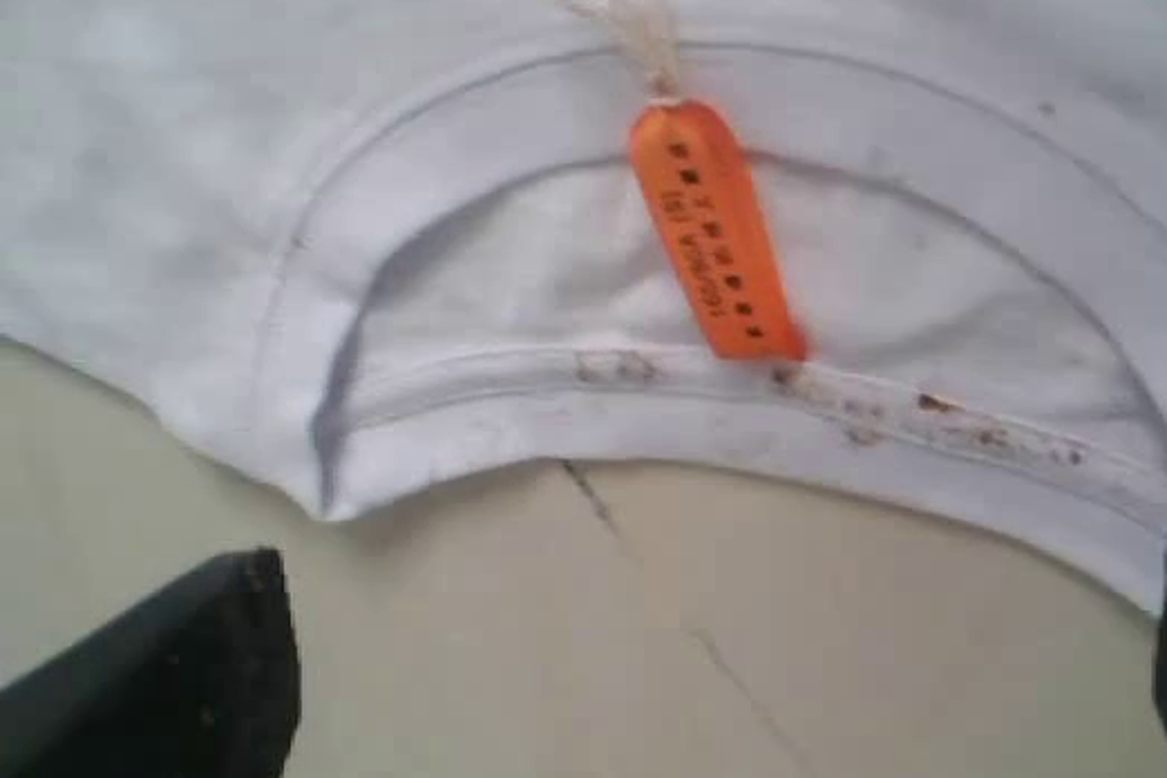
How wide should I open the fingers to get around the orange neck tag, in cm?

1.7

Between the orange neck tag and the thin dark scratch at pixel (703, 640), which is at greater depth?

thin dark scratch

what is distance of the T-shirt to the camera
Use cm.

17.1

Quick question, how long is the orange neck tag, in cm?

4.7

